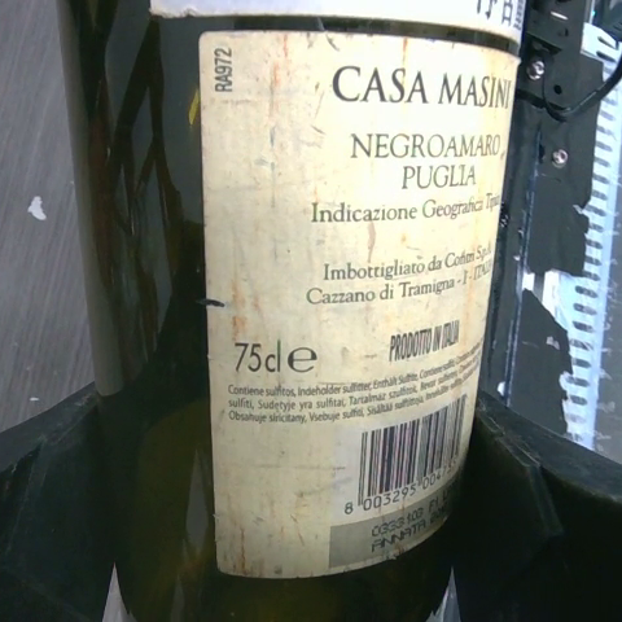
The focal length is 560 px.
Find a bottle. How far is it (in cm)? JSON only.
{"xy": [289, 123], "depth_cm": 6.6}
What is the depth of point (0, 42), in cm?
24.8
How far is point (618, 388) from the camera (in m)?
0.34
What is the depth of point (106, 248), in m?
0.08
